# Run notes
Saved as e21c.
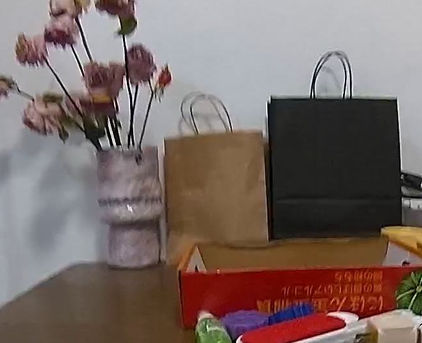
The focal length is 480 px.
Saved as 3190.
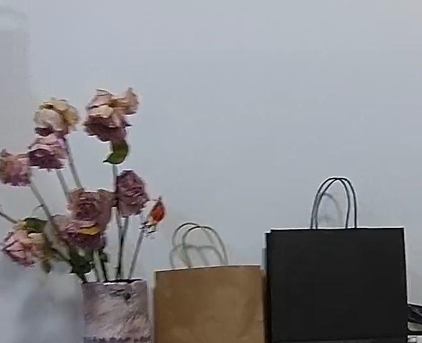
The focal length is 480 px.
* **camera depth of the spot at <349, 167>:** 0.97 m
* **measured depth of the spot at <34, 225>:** 0.82 m
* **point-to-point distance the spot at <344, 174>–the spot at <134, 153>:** 0.43 m
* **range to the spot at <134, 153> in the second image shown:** 1.00 m
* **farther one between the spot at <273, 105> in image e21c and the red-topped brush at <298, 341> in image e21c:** The spot at <273, 105> in image e21c
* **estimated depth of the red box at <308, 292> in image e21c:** 0.54 m
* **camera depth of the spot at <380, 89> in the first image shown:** 1.01 m
